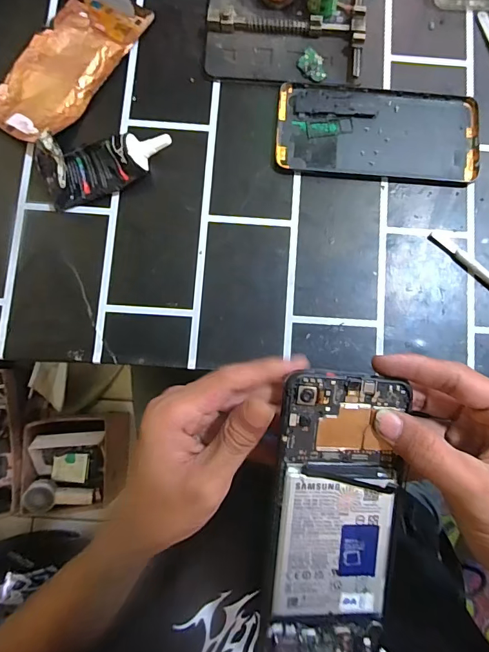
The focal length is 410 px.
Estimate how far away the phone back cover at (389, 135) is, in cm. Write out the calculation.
Opposite edges: (276, 126), (479, 143)
Real span: about 16.5 cm
Span in pixels = sqrt((479 - 276)^2 + (143 - 126)^2) = 204 px
Distance = focal length * real span / span in pixels = 410 * 16.5 / 204 = 33.2 cm
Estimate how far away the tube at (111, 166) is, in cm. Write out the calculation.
Opposite edges: (34, 149), (172, 143)
Real span: about 10.4 cm
Span in pixels = sqrt((172 - 34)^2 + (149 - 143)^2) = 138 px
Distance = focal length * real span / span in pixels = 410 * 10.4 / 138 = 30.9 cm
